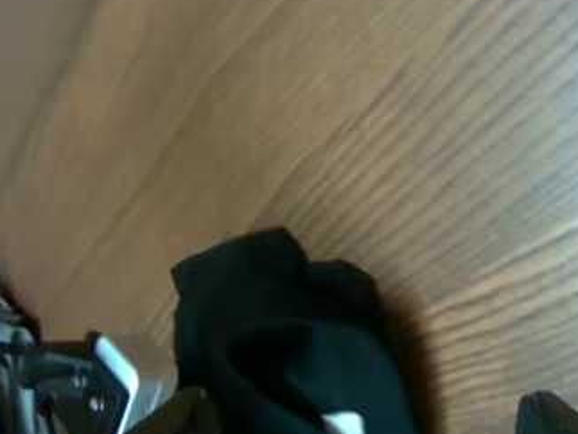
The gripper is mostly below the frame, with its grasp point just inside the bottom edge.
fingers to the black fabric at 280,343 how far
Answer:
Around 25.6 centimeters, I'd say.
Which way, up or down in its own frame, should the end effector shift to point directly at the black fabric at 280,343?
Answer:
You'd move down.
